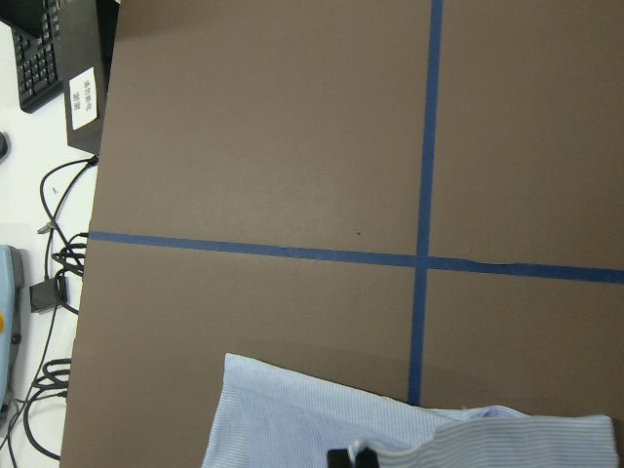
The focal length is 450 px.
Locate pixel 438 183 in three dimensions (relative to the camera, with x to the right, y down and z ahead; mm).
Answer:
(105, -41, 380)

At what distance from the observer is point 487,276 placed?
355 millimetres

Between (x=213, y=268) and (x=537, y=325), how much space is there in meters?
0.301

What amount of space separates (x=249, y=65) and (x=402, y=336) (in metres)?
0.318

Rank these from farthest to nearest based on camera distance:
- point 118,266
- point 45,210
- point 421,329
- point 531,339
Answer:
point 45,210 → point 118,266 → point 421,329 → point 531,339

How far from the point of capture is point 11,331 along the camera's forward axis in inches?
27.72

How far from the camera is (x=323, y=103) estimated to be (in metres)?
0.437

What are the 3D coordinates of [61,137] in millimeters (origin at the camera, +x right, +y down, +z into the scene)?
(-420, -158, 752)

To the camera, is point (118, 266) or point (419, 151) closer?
point (419, 151)

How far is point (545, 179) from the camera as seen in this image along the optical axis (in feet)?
1.136

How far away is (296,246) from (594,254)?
9.51 inches

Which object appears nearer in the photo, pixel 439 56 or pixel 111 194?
pixel 439 56

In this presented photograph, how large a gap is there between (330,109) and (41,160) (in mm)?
584

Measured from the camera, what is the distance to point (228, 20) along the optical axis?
0.500 meters

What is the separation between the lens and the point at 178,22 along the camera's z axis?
1.742 ft

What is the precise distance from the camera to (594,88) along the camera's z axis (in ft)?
1.118

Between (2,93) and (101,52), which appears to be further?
(2,93)

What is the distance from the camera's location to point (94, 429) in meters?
0.501

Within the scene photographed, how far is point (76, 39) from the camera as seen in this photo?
0.667m

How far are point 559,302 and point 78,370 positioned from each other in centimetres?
50.4

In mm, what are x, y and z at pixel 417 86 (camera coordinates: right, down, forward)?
(92, -129, 399)

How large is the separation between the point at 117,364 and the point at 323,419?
0.838 feet

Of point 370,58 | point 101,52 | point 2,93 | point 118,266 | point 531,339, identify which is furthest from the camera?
point 2,93
